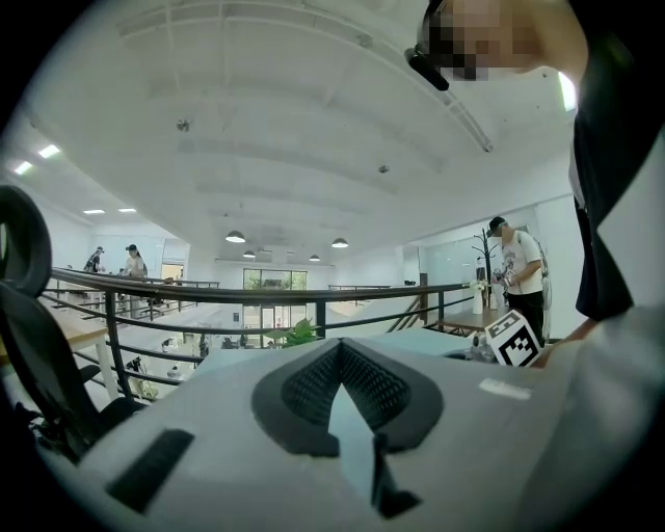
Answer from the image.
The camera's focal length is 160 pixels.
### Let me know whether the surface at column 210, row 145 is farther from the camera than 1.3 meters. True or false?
true

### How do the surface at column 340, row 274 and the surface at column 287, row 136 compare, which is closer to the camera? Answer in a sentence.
When the surface at column 340, row 274 and the surface at column 287, row 136 are compared by distance to the camera, the closer is the surface at column 287, row 136.

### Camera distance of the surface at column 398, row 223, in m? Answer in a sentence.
The range from the camera to the surface at column 398, row 223 is 4.41 meters.

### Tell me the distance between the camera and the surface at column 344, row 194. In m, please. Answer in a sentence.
The camera's distance to the surface at column 344, row 194 comes out to 4.35 meters.

